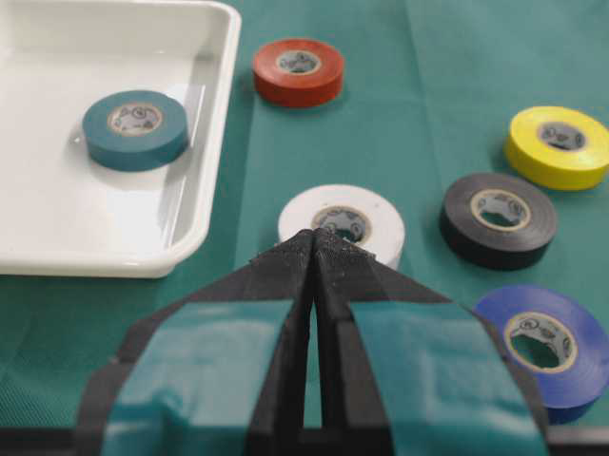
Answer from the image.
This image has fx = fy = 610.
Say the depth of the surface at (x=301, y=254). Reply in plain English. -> Maybe 132 millimeters.
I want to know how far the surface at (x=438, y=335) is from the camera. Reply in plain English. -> The camera is 84 millimeters from the surface at (x=438, y=335).
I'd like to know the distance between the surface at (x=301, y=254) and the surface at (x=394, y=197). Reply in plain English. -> Approximately 298 millimeters.
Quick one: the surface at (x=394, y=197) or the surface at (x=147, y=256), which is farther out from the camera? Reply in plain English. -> The farther one is the surface at (x=394, y=197).
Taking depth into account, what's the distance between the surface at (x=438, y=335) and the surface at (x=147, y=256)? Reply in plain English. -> roughly 256 millimeters
